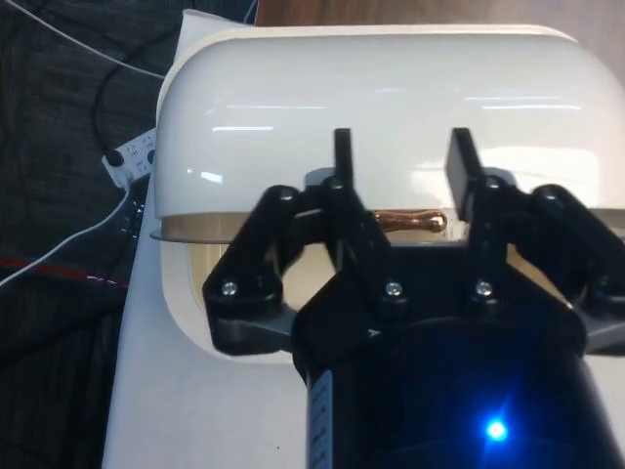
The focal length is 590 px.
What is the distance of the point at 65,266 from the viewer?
1458mm

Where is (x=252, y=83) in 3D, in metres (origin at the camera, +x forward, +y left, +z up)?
(0.367, 0.038, 0.099)

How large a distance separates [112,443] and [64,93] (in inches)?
41.62

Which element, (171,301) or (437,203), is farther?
(171,301)

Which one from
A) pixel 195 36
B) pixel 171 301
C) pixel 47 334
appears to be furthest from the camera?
pixel 47 334

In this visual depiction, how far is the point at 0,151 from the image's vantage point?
1453mm

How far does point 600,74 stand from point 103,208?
4.213 feet

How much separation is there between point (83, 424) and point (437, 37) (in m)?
1.355

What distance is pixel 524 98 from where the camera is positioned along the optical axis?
35.9 cm

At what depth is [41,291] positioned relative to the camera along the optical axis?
146.4 cm

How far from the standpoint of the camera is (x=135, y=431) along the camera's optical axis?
634mm

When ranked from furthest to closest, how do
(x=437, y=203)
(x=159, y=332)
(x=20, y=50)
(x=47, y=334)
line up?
(x=20, y=50)
(x=47, y=334)
(x=159, y=332)
(x=437, y=203)

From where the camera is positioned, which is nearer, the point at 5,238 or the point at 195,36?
the point at 195,36

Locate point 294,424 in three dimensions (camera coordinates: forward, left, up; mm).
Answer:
(626, 21, -189)

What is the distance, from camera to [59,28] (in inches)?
55.60

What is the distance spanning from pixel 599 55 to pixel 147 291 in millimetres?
516

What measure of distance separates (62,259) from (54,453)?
0.470 m

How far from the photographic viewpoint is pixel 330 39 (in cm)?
39.0

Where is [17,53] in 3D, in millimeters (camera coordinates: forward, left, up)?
(1437, 713, 460)

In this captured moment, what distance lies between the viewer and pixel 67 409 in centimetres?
144.2

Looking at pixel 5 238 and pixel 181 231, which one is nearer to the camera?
pixel 181 231

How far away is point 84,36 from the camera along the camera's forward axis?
1.409 m

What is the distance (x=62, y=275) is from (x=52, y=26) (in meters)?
0.589
